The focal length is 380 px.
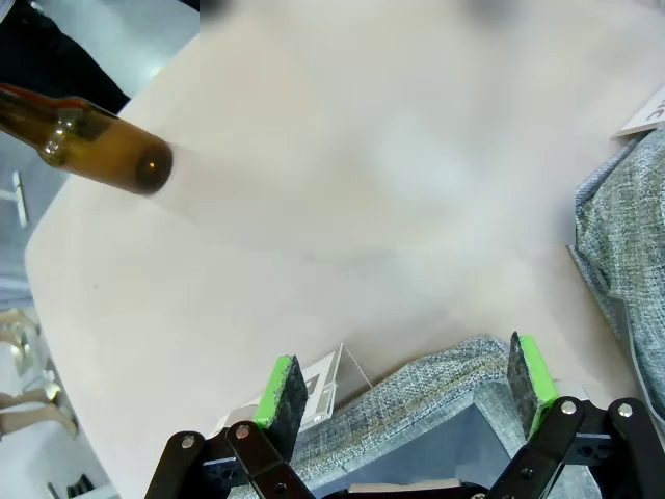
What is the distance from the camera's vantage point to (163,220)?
0.301 m

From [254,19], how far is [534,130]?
10.25 inches

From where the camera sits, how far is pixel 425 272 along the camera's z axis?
23.8 cm

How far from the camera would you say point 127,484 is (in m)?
0.298

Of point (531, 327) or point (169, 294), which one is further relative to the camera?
point (169, 294)

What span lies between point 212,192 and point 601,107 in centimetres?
30.7

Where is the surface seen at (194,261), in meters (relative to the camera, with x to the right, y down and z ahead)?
(-0.110, 0.005, 0.288)

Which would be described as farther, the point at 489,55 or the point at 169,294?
the point at 169,294

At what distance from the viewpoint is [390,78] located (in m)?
0.255

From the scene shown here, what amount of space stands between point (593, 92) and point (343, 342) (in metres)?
0.260

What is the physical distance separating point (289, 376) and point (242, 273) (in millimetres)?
164

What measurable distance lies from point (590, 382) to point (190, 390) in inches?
11.83

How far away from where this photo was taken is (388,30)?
0.851 feet

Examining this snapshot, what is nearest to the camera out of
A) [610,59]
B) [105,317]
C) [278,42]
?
[610,59]

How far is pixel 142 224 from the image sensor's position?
0.308 metres

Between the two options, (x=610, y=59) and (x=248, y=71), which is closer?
(x=610, y=59)

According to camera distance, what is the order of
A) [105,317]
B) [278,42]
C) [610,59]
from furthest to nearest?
[105,317] > [278,42] > [610,59]

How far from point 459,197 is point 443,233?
0.027 meters

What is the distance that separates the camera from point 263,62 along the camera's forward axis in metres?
0.288

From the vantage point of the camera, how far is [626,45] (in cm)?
20.2

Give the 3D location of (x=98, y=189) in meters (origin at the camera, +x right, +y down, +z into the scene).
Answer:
(-0.241, -0.067, 0.332)

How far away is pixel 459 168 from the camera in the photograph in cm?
23.7

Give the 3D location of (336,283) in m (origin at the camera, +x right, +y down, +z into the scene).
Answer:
(0.002, 0.019, 0.254)
